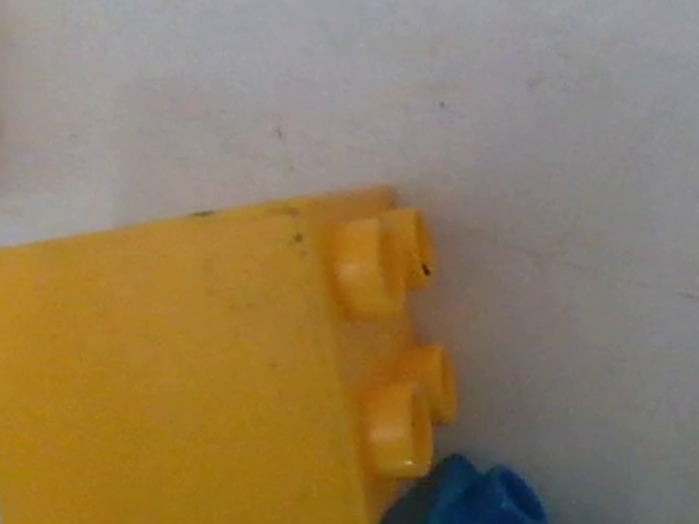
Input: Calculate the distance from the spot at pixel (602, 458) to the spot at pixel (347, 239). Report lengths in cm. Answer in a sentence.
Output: The spot at pixel (347, 239) lies at a distance from the spot at pixel (602, 458) of about 4.7 cm.
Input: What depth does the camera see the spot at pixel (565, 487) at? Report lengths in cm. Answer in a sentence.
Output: The camera sees the spot at pixel (565, 487) at a depth of 9.8 cm.
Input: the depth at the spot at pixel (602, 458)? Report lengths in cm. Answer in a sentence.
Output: In this image, the depth of the spot at pixel (602, 458) is roughly 9.6 cm.
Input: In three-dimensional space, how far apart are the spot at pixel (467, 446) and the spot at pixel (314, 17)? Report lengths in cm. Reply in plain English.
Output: Straight-line distance, the spot at pixel (467, 446) to the spot at pixel (314, 17): 5.6 cm.
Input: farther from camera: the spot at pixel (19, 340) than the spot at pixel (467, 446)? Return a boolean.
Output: false
